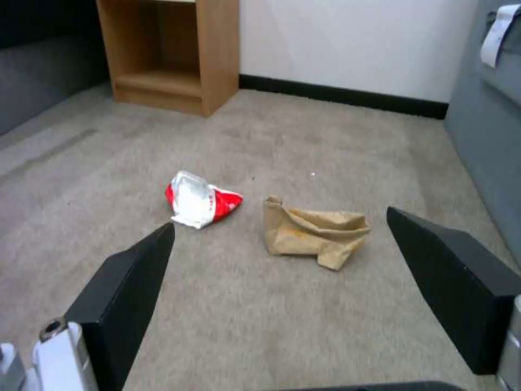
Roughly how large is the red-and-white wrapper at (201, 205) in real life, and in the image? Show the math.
Actual size ≈ 13.5 cm
Edge pixels: (165, 189), (226, 216)
Size in the image = √((226 − 165)² + (216 − 189)²) = 67 px
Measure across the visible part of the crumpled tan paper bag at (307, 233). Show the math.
Actual size ≈ 17.0 cm
Edge pixels: (263, 224), (360, 244)
Size in the image = √((360 − 263)² + (244 − 224)²) = 99 px
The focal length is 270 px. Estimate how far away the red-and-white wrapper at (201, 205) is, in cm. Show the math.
Depth = focal length × actual size / size in the image = 270 × 13.5 / 67 = 54.4 cm
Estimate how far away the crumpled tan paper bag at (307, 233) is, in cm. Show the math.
Depth = focal length × actual size / size in the image = 270 × 17.0 / 99 = 46.4 cm
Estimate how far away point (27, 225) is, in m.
0.513
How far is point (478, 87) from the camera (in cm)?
69.1
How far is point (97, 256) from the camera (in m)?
0.465
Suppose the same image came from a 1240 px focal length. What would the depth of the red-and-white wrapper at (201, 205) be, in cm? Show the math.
Depth = focal length × actual size / size in the image = 1240 × 13.5 / 67 = 249.9 cm
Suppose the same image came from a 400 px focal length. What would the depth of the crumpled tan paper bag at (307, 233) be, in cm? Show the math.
Depth = focal length × actual size / size in the image = 400 × 17.0 / 99 = 68.7 cm
